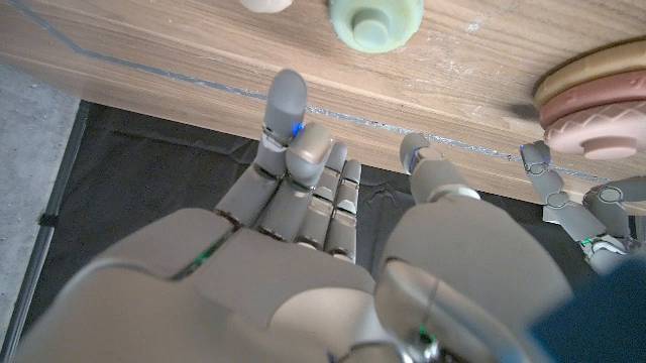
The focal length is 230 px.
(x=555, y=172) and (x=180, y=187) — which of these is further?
(x=180, y=187)

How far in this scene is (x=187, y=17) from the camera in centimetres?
20.6

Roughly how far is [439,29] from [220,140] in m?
0.51

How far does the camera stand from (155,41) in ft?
0.82

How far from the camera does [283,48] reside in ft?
0.73

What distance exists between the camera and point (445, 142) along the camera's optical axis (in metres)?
0.37

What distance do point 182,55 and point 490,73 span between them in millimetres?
328

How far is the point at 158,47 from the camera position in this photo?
0.26 m

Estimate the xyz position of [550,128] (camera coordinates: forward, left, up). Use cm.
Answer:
(19.1, -18.9, 4.8)

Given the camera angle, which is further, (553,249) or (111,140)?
(553,249)

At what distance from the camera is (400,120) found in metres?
0.32

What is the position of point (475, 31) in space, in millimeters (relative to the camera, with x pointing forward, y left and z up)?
(167, -110, 108)

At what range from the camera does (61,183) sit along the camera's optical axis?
1.668 feet

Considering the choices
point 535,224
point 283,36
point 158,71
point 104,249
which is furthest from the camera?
point 535,224

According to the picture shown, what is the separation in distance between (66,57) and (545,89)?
58.7cm

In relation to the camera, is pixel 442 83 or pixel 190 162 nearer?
pixel 442 83

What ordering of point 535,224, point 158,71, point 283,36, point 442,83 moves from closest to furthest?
1. point 283,36
2. point 442,83
3. point 158,71
4. point 535,224

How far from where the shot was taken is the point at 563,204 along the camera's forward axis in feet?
0.73

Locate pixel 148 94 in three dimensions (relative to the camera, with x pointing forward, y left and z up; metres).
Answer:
(0.403, 0.318, 0.157)

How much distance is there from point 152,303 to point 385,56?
228 millimetres

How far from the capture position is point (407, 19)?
0.481 ft

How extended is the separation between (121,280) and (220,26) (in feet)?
0.75

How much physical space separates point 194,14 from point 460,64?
0.24m
